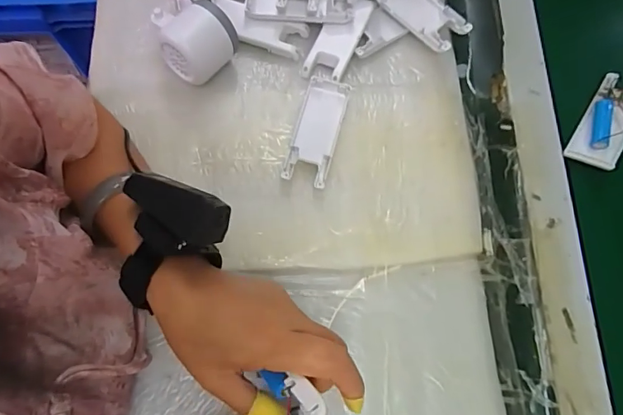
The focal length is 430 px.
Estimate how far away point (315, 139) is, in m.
0.389
